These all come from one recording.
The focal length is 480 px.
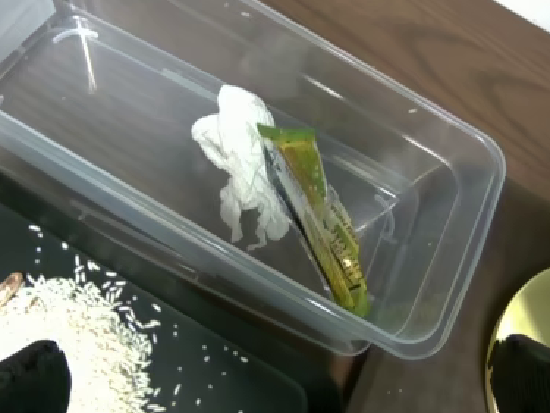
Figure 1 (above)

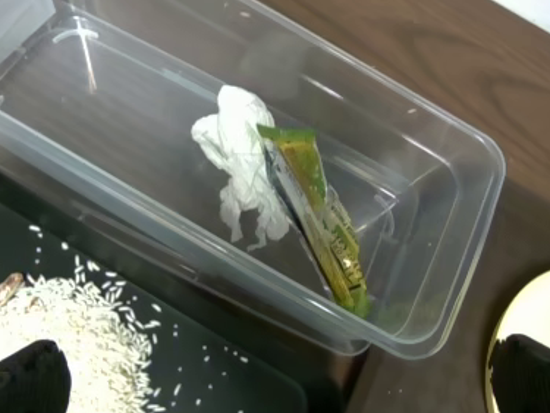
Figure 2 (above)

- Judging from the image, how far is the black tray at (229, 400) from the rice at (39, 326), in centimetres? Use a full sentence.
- The straight-line distance between the black tray at (229, 400) and the rice at (39, 326) is 12.2 cm.
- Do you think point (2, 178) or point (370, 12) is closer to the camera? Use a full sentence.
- When point (2, 178) and point (370, 12) are compared by distance to the camera, the closer is point (2, 178).
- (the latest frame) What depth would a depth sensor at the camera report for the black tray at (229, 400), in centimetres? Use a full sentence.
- The z-distance from the camera to the black tray at (229, 400) is 29.2 cm.
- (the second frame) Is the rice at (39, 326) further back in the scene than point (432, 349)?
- yep
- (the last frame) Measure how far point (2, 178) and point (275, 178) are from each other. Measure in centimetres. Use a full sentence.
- In the real scene, point (2, 178) and point (275, 178) are separated by 16.9 cm, point to point.
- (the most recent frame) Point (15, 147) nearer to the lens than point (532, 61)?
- yep
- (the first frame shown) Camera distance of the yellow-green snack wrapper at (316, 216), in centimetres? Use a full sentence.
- The camera is separated from the yellow-green snack wrapper at (316, 216) by 29.8 cm.
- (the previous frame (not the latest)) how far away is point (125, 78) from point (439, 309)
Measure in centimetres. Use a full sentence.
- In the real scene, point (439, 309) and point (125, 78) are separated by 26.8 cm, point to point.
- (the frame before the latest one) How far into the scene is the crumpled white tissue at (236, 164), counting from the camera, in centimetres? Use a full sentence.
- The crumpled white tissue at (236, 164) has a depth from the camera of 30.6 cm.
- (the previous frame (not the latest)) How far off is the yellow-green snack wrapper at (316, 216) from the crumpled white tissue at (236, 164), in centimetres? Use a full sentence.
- Measured point to point, the crumpled white tissue at (236, 164) and the yellow-green snack wrapper at (316, 216) are 6.1 cm apart.
